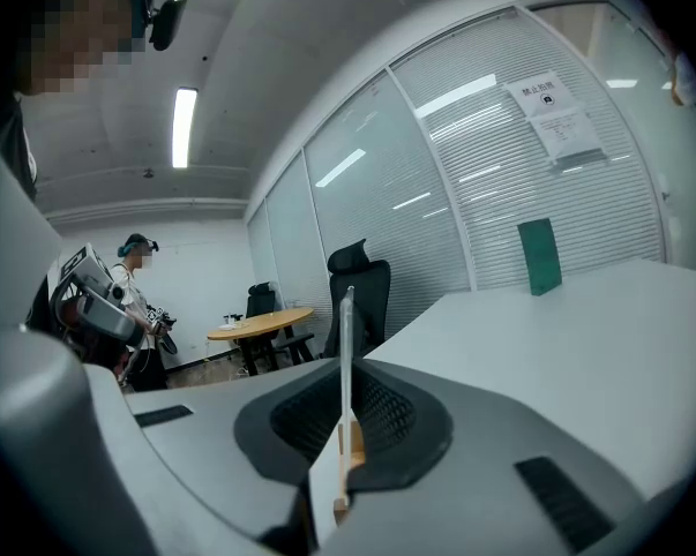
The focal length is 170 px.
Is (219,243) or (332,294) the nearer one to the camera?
(332,294)

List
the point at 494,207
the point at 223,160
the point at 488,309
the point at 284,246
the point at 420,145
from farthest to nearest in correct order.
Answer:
1. the point at 223,160
2. the point at 284,246
3. the point at 420,145
4. the point at 494,207
5. the point at 488,309

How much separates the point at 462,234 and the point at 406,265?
1.232 ft

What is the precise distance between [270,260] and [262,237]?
46.5 centimetres

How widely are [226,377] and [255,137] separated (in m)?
3.80

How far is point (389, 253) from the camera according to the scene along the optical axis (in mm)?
1119

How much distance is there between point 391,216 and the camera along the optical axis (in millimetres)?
1058

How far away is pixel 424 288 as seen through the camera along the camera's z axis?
0.99 meters

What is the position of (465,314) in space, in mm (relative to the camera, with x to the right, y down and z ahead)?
(401, 126, 518)

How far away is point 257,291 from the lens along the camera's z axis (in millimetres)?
2748

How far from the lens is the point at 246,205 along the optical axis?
119.49 inches

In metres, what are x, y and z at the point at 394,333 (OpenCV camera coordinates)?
(0.328, 0.401, 1.185)

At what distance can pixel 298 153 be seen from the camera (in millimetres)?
1657

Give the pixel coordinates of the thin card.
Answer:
(346, 354)

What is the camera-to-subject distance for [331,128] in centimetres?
127.3

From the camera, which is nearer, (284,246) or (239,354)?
(284,246)

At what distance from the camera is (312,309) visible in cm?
166.0

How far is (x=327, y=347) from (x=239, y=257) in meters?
3.13
